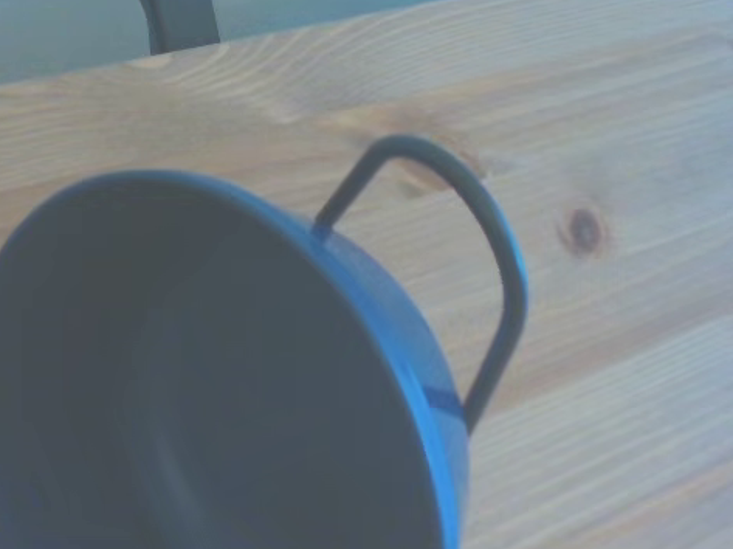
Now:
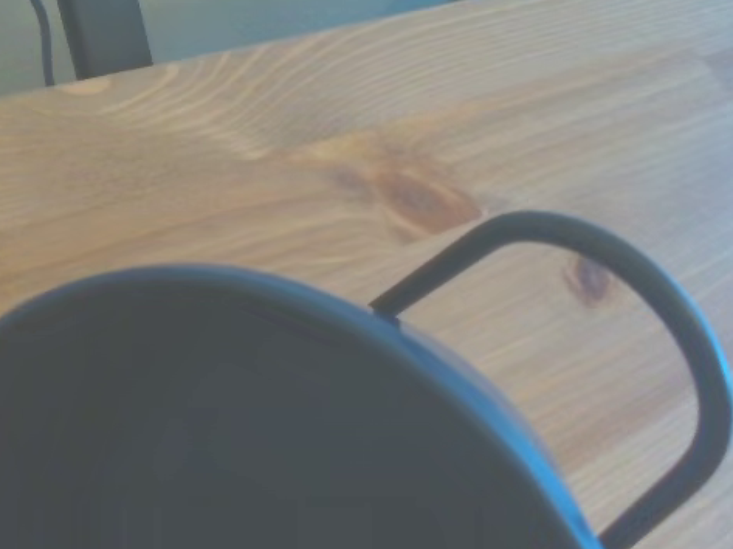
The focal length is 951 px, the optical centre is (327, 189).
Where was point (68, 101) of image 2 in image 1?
[135, 73]
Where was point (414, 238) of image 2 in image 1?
[419, 193]
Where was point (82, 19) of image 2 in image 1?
[160, 8]
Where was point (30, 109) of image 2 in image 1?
[103, 79]
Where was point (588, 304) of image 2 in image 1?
[576, 256]
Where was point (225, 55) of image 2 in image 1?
[270, 36]
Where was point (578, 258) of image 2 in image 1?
[573, 215]
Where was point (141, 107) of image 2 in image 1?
[194, 79]
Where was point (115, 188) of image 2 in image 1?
[167, 143]
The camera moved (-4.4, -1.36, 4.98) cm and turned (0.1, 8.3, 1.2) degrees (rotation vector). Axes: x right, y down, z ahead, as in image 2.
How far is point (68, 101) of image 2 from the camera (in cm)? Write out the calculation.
Match in image 1: (135, 73)
Lens distortion: small
Without the rotation = (135, 73) rotated by (-0.1, -8.3, -1.2) degrees = (-16, 76)
Shift in x = -16 − 68 = -84 px
Pixels from centre = -16 − 327 = -343 px
Depth = (focal length × move right − pixels from centre × move ahead) / shift = (951 × (-4.4) − (-343) × 4.98) / (-84) = (-4184.4 − (-1708.14)) / (-84) = -2476.26 / (-84) = 29.5 cm
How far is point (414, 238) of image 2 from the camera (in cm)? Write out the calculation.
Match in image 1: (419, 193)
Lens distortion: small
Without the rotation = (419, 193) rotated by (-0.1, -8.3, -1.2) degrees = (281, 194)
Shift in x = 281 − 414 = -133 px
Pixels from centre = 281 − 327 = -46 px
Depth = (focal length × move right − pixels from centre × move ahead) / shift = (951 × (-4.4) − (-46) × 4.98) / (-133) = (-4184.4 − (-229.08)) / (-133) = -3955.32 / (-133) = 29.7 cm
